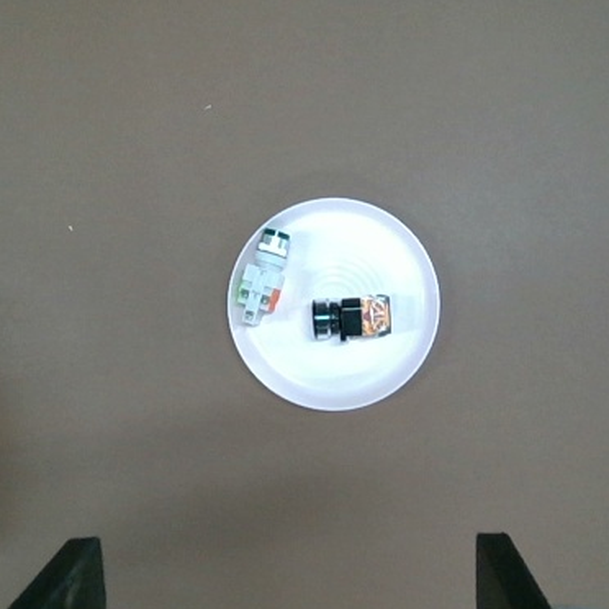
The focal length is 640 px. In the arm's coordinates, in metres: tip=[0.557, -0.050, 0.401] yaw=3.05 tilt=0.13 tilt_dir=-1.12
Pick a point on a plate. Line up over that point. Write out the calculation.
Plate: pixel (331, 383)
Where the gripper would land: (346, 383)
Error right in the picture ≈ -0.013 m
Error up in the picture ≈ 0.000 m
Picture right, in the arm's axes = (cos(yaw), sin(yaw)) = (cos(3.05), sin(3.05)) = (-0.996, 0.091)
Picture up, in the arm's axes = (-sin(yaw), cos(yaw)) = (-0.091, -0.996)
Move = error right · picture right + error up · picture up = -0.013 · (-0.996, 0.091) + 0.000 · (-0.091, -0.996) = (0.013, -0.001) m
Goal = tip + move = (0.557, -0.050) + (0.013, -0.001) = (0.570, -0.051) m
Length of the move = √(0.013² + (-0.001)²) = 0.013 m
Lined up already (within 0.02 m)? 0.013 < 0.02, so yes
